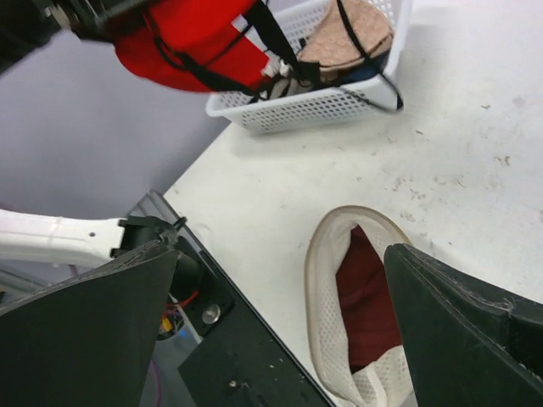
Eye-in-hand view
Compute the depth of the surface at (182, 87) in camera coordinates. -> 293 mm
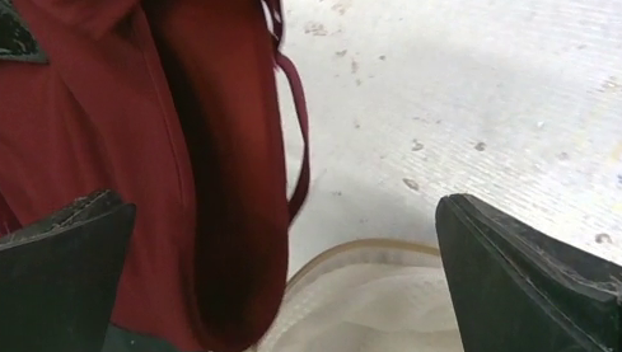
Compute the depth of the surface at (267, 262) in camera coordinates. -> 164 mm
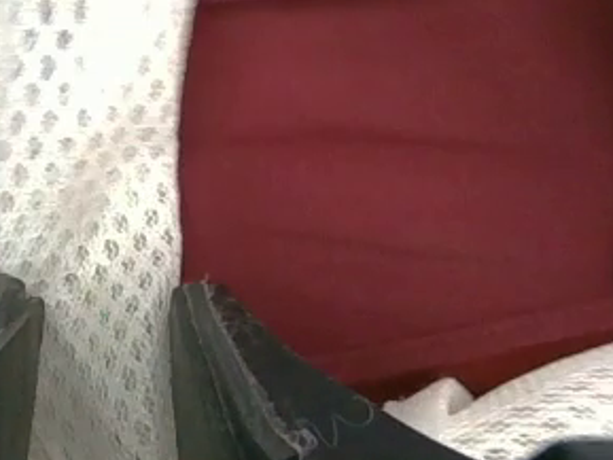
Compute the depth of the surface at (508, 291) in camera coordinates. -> 170 mm
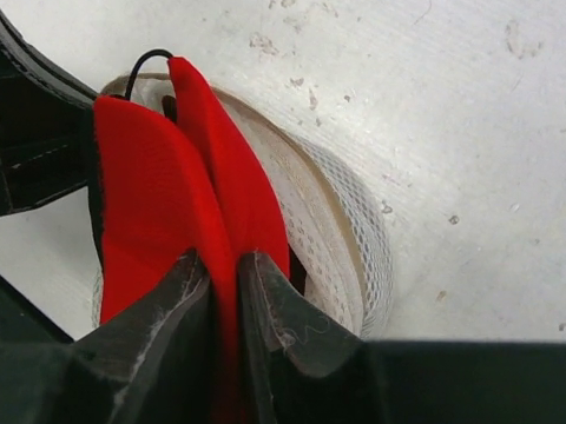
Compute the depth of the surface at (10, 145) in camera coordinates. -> 204 mm
